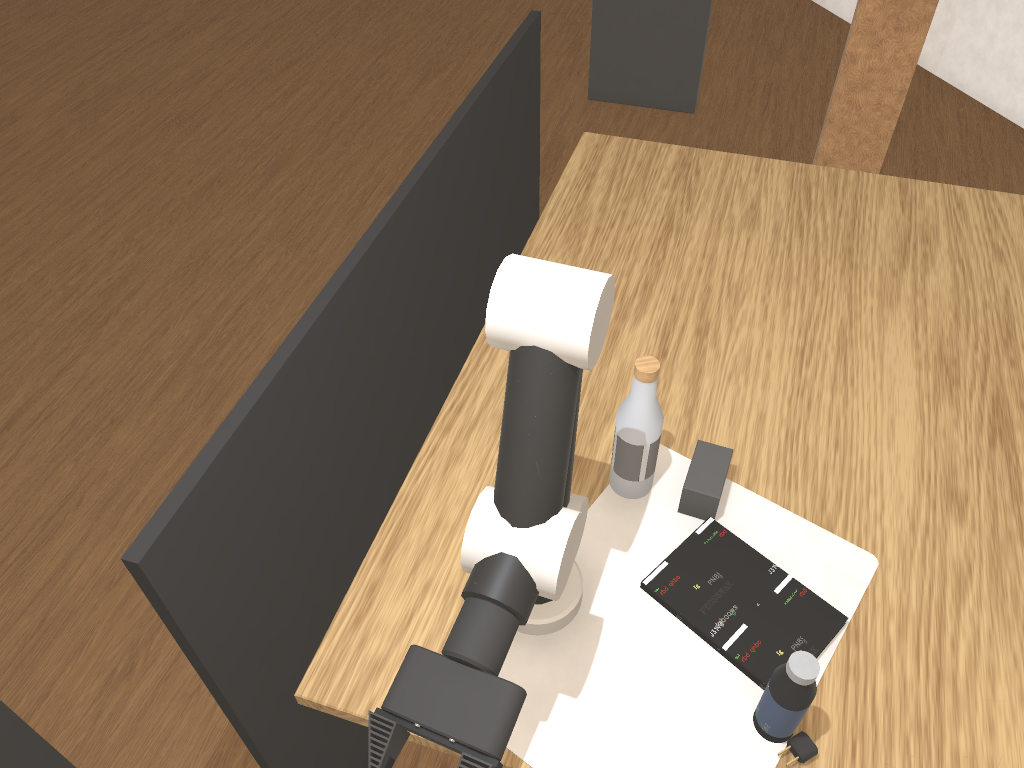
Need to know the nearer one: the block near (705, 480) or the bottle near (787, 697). The bottle
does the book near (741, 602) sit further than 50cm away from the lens Yes
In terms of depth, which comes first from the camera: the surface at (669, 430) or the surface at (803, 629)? The surface at (803, 629)
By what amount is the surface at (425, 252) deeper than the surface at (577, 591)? 35.0cm
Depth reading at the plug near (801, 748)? 87.7cm
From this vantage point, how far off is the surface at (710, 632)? 97.4cm
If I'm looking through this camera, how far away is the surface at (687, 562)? 104.1cm
